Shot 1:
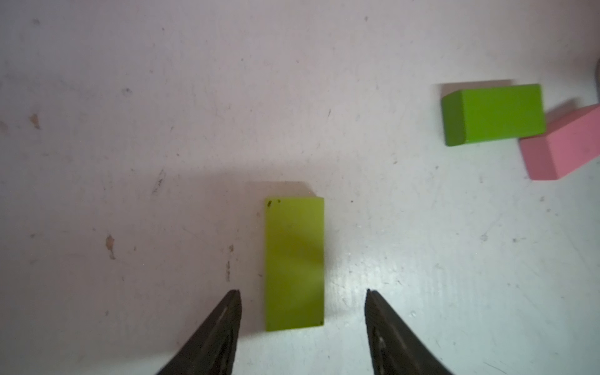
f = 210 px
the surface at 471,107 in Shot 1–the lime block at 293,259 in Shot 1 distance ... 125 mm
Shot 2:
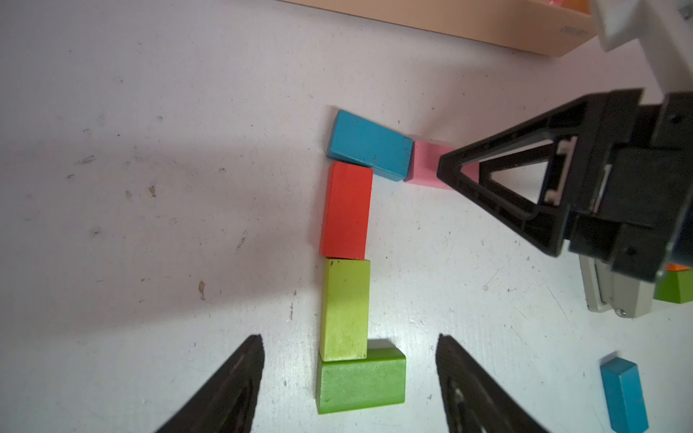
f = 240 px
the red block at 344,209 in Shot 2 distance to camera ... 160 mm
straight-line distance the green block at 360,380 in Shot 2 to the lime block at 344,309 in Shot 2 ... 44 mm
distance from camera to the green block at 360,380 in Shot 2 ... 156 mm
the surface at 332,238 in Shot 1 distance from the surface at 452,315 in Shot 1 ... 93 mm
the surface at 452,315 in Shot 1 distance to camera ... 132 mm
